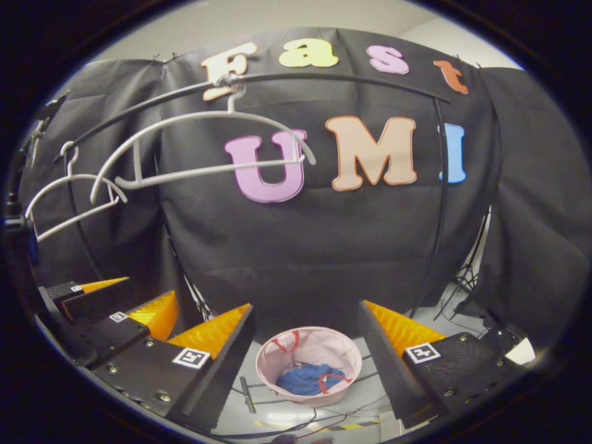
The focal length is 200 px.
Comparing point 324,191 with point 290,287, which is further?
point 290,287

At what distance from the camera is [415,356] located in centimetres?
5.7

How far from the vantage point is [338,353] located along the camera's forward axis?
25.42 inches

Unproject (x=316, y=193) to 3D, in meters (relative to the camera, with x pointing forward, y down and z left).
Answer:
(0.707, -0.118, -0.072)

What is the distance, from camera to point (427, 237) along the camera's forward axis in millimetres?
728

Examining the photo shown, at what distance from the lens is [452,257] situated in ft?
2.55

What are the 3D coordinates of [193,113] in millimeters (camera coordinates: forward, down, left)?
(594, -490, 409)

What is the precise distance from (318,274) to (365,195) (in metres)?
0.42

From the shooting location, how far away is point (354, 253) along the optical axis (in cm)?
77.2

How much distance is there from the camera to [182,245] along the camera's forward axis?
748 millimetres

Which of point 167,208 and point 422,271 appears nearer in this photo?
point 167,208

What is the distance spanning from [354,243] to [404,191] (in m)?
0.31

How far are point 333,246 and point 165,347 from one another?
0.74 metres

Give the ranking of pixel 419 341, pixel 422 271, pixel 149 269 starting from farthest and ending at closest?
pixel 422 271, pixel 149 269, pixel 419 341

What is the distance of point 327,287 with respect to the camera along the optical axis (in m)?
0.83

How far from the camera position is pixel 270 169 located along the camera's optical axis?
2.262 ft

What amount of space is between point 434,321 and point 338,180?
1.32 m

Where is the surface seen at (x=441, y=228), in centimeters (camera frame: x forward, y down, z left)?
(40.7, 1.7, -36.9)

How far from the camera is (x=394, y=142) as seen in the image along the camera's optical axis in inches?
23.82

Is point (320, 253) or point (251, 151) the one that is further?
point (320, 253)

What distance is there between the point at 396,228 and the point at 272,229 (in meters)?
0.49

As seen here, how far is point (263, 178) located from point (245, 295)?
0.59 metres

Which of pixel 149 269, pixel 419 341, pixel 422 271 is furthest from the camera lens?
pixel 422 271
